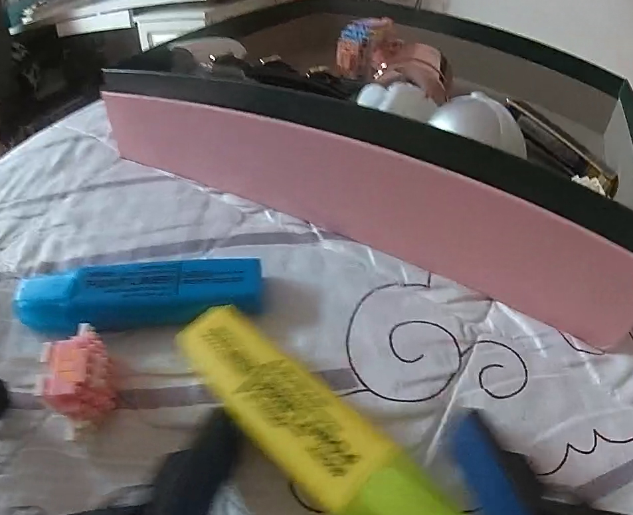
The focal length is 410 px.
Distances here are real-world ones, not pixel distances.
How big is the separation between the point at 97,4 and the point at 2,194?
1.235 metres

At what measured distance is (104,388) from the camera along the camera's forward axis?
110 millimetres

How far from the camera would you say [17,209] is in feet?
0.634

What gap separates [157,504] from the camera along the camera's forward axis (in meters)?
0.065

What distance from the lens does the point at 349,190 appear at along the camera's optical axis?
0.154 meters

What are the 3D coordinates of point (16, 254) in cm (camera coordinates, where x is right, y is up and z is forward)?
(-15.1, 0.7, 16.6)

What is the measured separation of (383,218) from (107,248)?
0.391 ft

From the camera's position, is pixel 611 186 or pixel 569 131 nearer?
pixel 611 186

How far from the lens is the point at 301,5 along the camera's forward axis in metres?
0.312

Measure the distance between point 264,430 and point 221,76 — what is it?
0.568 ft

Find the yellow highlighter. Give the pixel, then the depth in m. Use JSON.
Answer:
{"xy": [299, 409], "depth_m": 0.099}

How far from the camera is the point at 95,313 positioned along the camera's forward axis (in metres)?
0.128

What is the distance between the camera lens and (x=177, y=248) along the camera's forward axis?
0.544ft

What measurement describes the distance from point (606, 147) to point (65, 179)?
361 mm

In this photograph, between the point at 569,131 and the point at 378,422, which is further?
the point at 569,131

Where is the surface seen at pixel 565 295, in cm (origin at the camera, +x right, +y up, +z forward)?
(8.7, -1.1, 12.5)

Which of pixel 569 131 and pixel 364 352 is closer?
pixel 364 352

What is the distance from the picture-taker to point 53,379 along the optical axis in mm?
103
